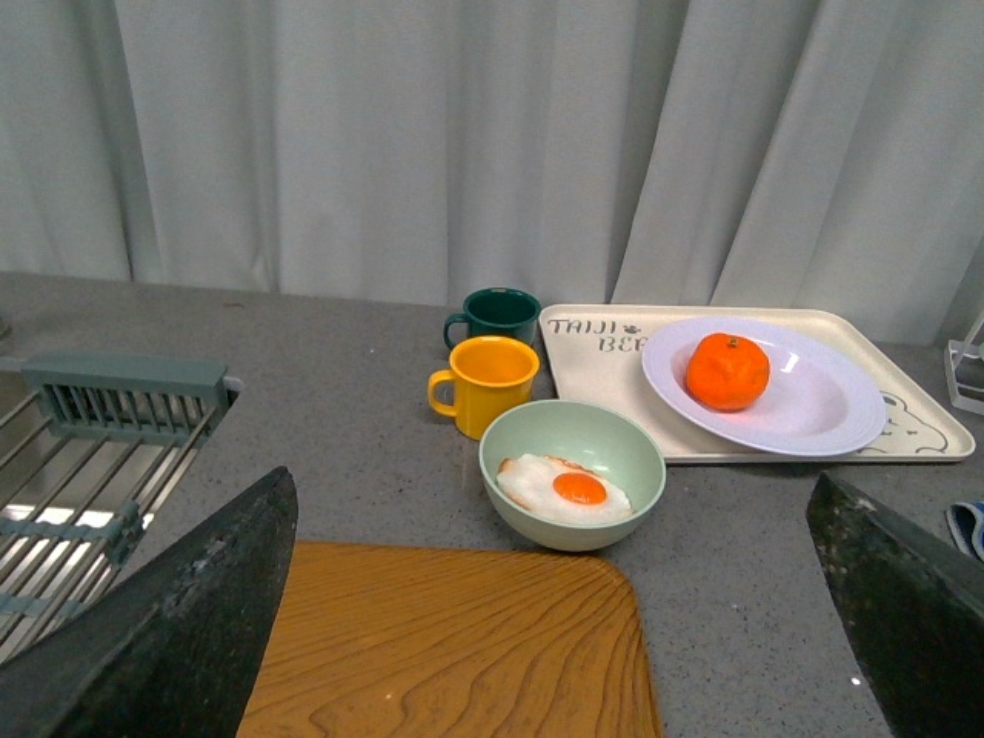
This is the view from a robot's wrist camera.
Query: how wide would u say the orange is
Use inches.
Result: 2.9 inches.
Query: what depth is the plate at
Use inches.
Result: 23.9 inches.
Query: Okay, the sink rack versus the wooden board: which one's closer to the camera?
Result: The wooden board.
